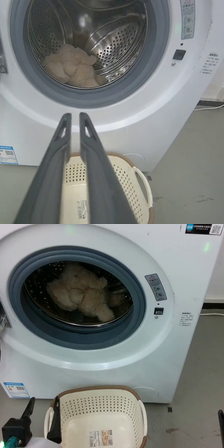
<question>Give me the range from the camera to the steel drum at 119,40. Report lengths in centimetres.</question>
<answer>Around 65.8 centimeters.</answer>
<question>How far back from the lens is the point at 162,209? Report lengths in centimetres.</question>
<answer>Around 57.4 centimeters.</answer>
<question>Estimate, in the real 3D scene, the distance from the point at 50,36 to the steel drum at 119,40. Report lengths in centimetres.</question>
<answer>Around 28.9 centimeters.</answer>
